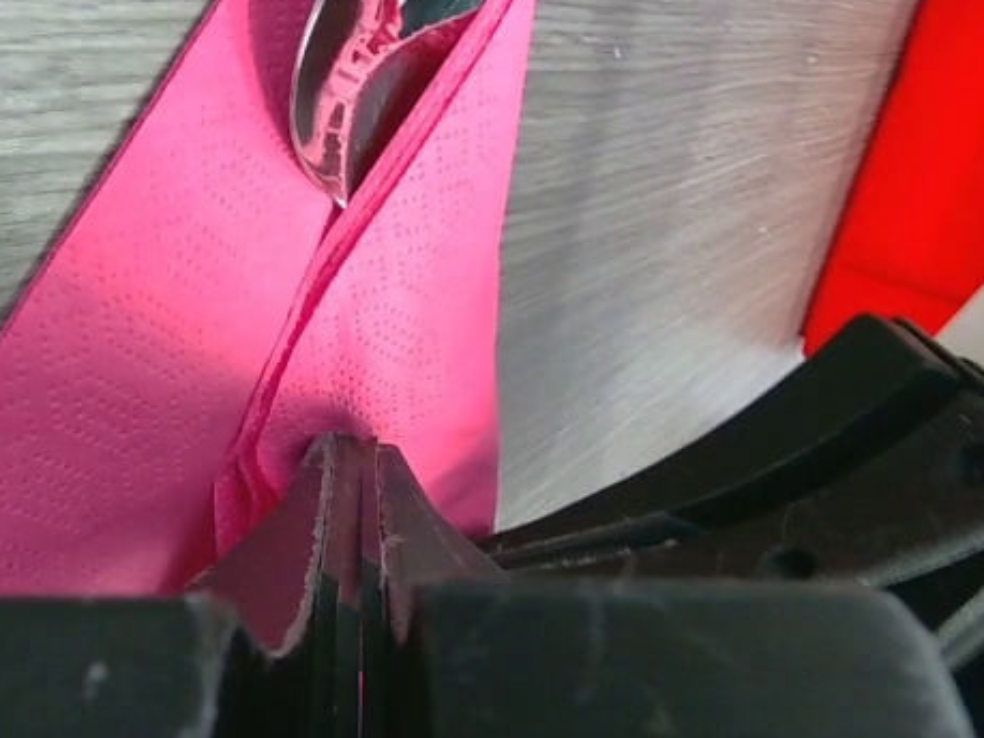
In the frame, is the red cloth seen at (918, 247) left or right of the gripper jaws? right
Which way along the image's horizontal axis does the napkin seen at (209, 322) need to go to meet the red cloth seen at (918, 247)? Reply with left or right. right
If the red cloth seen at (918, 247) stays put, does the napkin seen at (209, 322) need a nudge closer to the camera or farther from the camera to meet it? farther
